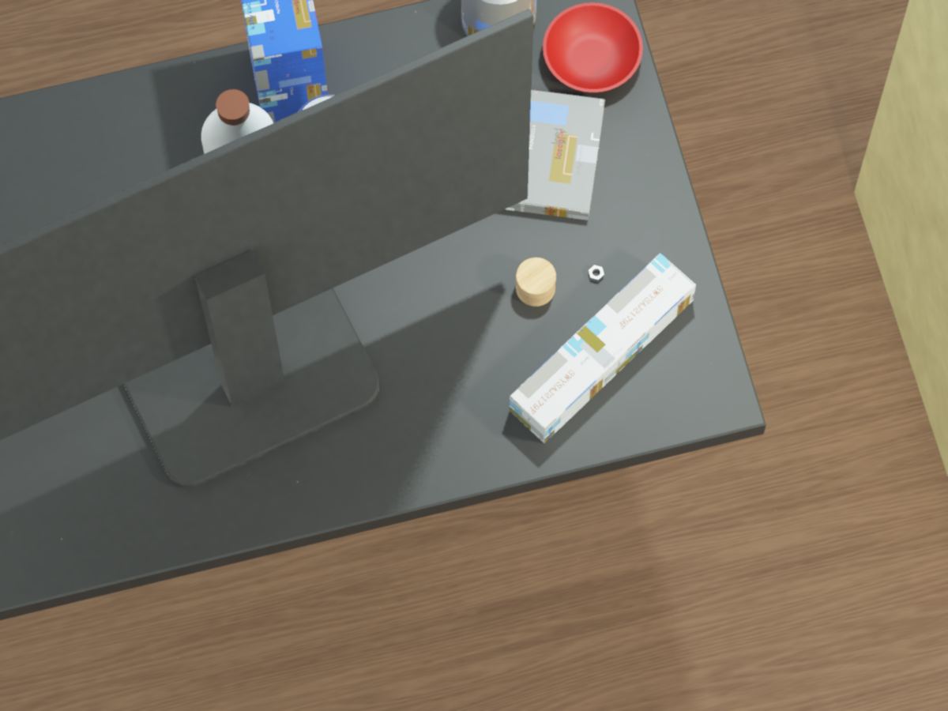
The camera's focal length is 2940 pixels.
Operator: distance camera the cylinder at (536, 281)
(in meters)
Robot: 2.80
Operator: So how far is the spot at (171, 382) from the monitor at (261, 258) in meters?
Robot: 0.26
Operator: Tell me how far into the scene the spot at (603, 330) sits, measured from the camera. (in meters)
Robot: 2.77
Operator: Is the gap between the camera and the monitor at (261, 258) smaller than 1 metre?
Robot: no
Operator: What is the depth value of the box at (284, 54) in meters?
Robot: 2.73
